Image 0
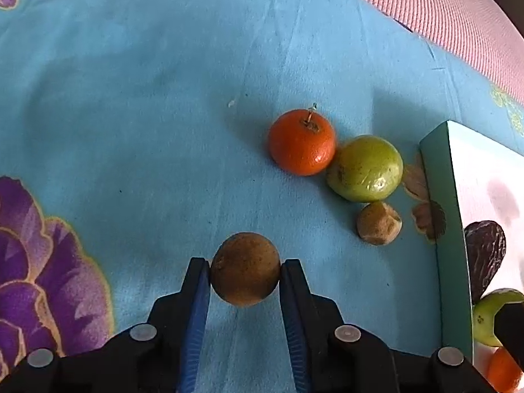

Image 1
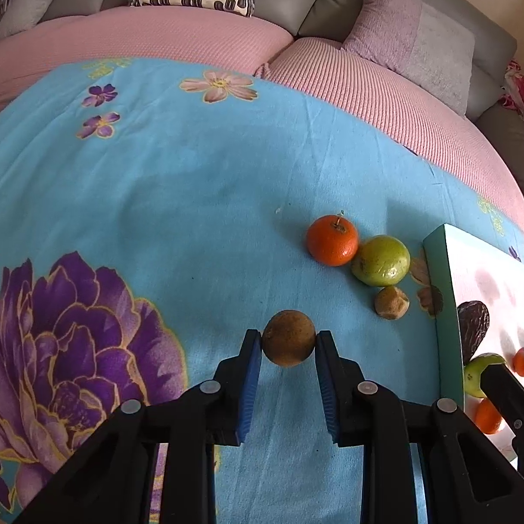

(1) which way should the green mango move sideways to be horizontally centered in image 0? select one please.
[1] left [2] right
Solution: 1
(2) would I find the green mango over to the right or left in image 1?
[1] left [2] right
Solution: 2
